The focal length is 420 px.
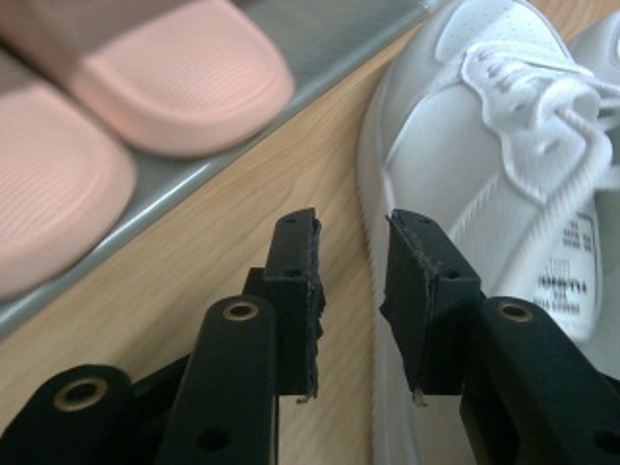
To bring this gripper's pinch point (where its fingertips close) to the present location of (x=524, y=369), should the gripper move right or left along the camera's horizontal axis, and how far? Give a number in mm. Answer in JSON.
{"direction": "right", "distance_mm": 19}

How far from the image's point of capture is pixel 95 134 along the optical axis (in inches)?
6.65

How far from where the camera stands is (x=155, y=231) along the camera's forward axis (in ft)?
0.606

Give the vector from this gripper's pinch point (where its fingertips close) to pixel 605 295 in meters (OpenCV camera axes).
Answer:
(0.092, 0.014, 0.030)

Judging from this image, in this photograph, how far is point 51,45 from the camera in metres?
0.187

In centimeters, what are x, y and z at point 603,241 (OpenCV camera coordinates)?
(10.5, 0.3, 14.8)

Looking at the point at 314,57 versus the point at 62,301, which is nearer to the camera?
the point at 62,301

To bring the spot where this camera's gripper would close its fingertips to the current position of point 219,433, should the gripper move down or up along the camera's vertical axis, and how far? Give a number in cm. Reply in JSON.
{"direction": "down", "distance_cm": 1.7}

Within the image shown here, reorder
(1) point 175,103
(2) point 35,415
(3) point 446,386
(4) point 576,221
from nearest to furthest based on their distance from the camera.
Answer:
(2) point 35,415 < (3) point 446,386 < (4) point 576,221 < (1) point 175,103

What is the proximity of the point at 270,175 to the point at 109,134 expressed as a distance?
7.3 centimetres

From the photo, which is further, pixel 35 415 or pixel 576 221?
pixel 576 221

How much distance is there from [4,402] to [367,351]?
0.434ft

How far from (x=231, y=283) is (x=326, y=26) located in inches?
7.18

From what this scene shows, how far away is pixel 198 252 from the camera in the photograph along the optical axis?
183 millimetres

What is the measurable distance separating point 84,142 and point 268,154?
0.278 ft

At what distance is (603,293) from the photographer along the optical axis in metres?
0.145

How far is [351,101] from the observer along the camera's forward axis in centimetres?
24.4

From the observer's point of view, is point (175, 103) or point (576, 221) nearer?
point (576, 221)

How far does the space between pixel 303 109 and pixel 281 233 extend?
6.13 inches

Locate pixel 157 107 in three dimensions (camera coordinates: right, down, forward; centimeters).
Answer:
(-6.3, -5.2, 17.6)

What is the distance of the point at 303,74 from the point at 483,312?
20.1 centimetres

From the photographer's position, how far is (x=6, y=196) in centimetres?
14.5

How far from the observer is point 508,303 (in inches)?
2.92

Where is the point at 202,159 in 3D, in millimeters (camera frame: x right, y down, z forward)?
(-50, -34, 196)

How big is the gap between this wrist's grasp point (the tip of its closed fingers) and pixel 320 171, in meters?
0.109

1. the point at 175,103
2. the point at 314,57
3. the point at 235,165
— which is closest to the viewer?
the point at 175,103

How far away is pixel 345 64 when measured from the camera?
250 mm
